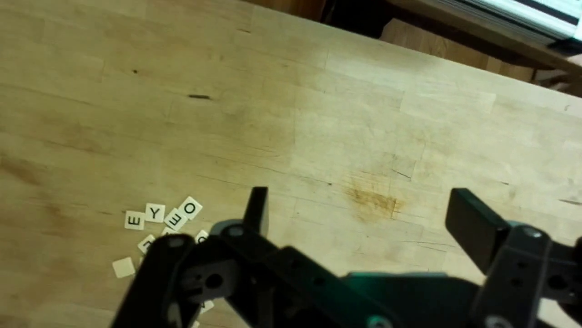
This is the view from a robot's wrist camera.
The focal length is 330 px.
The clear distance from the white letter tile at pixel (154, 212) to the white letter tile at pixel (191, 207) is 0.6 inches.
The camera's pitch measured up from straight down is 6 degrees.
